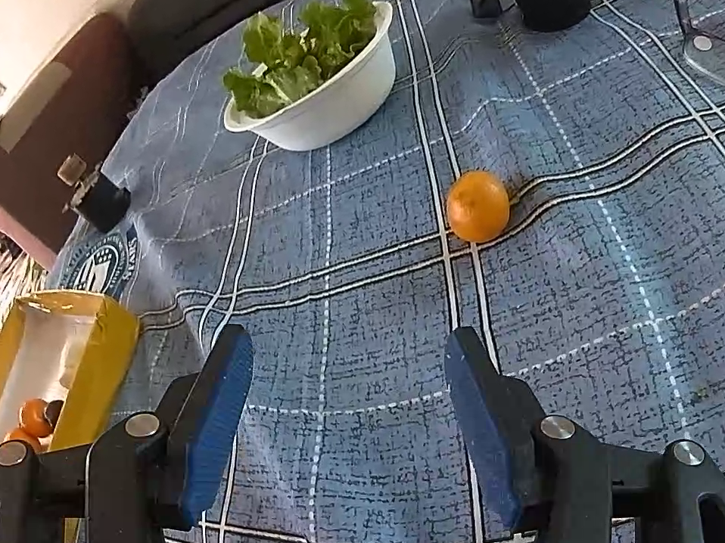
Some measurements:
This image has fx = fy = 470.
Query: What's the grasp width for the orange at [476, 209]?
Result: Approximately 3.1 centimetres.
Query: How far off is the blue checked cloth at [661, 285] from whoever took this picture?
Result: Approximately 15.6 centimetres.
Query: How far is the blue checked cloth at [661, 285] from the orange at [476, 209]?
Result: Approximately 9.3 centimetres.
